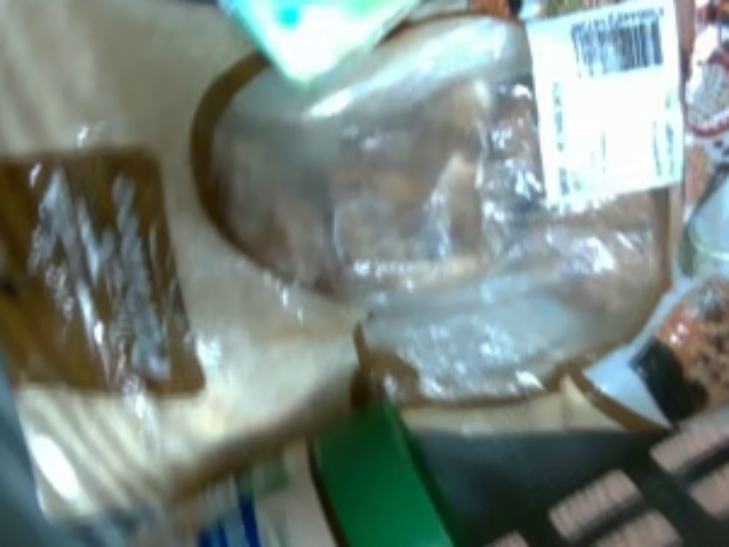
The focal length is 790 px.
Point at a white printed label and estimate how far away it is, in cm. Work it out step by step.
Pixel: (606, 47)
Edges: (600, 9), (619, 192)
Span in the image = √((619 - 600)² + (192 - 9)²) = 184 px
True span ≈ 4.8 cm
Distance = focal length · true span / span in the image = 790 · 4.8 / 184 = 20.6 cm
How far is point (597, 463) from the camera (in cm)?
24.6
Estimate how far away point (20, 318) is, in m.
0.217
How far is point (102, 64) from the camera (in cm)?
20.0
